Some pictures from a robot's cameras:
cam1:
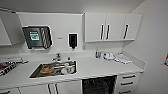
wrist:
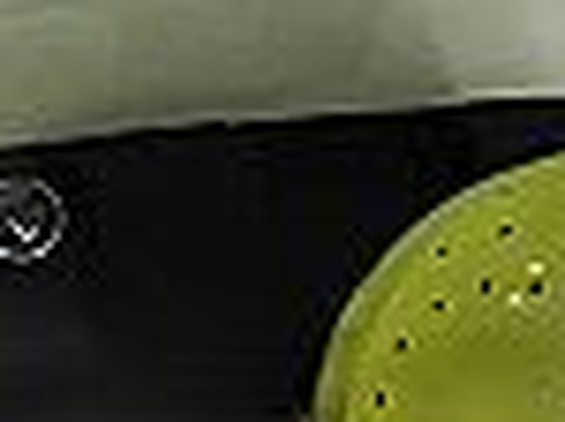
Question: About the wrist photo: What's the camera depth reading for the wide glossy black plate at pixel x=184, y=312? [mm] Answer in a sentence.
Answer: It's 465 millimetres away.

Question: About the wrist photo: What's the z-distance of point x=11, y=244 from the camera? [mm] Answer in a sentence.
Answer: It's roughly 427 millimetres from the lens.

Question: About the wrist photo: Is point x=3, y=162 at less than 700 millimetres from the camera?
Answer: yep

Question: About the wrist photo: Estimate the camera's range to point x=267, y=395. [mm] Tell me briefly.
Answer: Estimated at 469 millimetres.

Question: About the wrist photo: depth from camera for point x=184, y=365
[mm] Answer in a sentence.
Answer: It's 457 millimetres away.

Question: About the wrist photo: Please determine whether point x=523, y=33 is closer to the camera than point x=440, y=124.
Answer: nope

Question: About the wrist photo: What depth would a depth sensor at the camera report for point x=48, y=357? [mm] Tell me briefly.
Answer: Roughly 430 millimetres.

